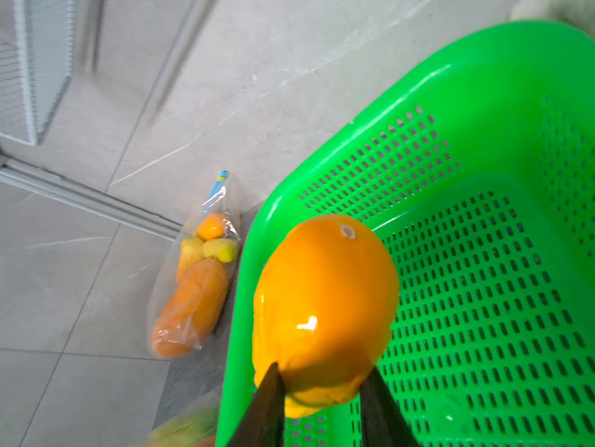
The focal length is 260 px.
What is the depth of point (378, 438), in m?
0.066
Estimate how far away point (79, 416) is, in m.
0.476
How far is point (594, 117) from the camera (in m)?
0.112
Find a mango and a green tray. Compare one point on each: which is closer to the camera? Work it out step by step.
Mango: pixel (322, 300), depth ≈ 8.1 cm
Green tray: pixel (528, 158), depth ≈ 17.3 cm
Depths: 8.1 < 17.3
Closer to the camera: mango
